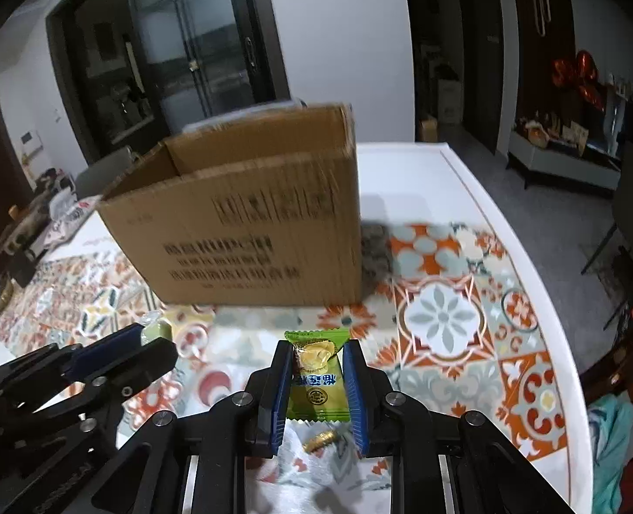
depth reading for the point at (167, 142) = 0.284 m
relative depth the point at (459, 361) wrt the point at (116, 361) = 0.103 m
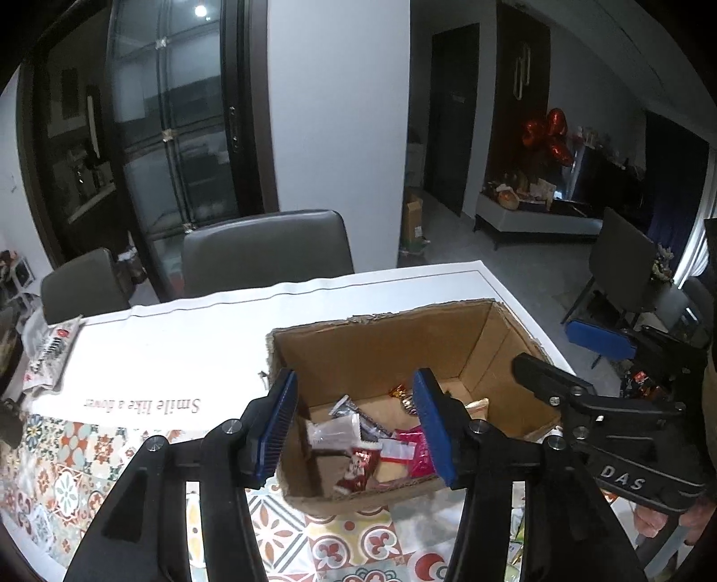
depth reading for the point at (349, 164) = 1.120 m
relative depth the point at (391, 93) wrt the point at (523, 366) = 0.797 m
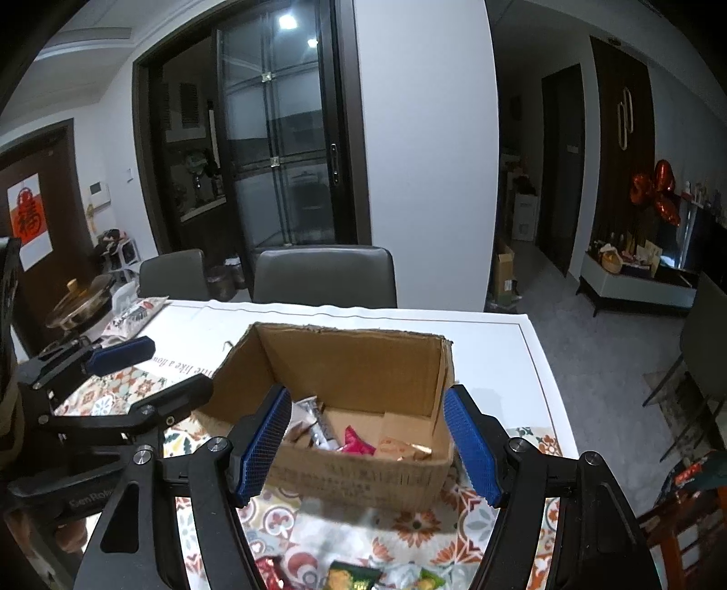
depth reading for the point at (401, 92) = 0.915 m
relative depth the point at (524, 132) wrt the point at (578, 154) = 0.933 m
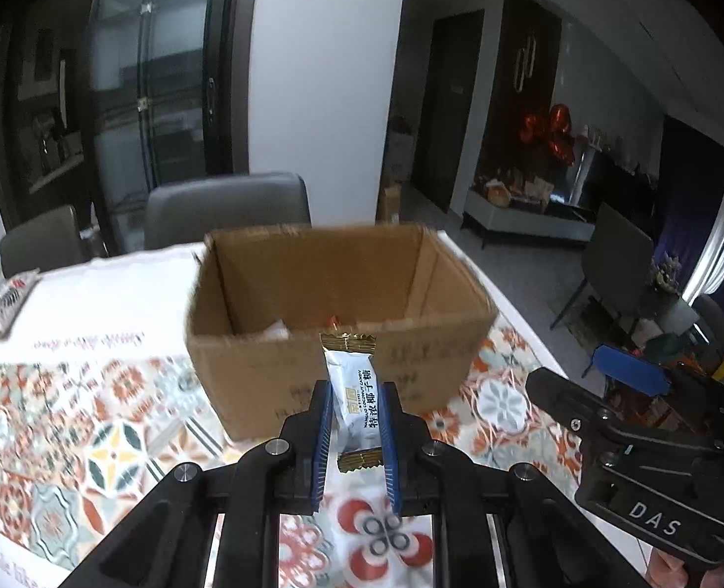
depth reading for the point at (361, 280) = 0.352 m
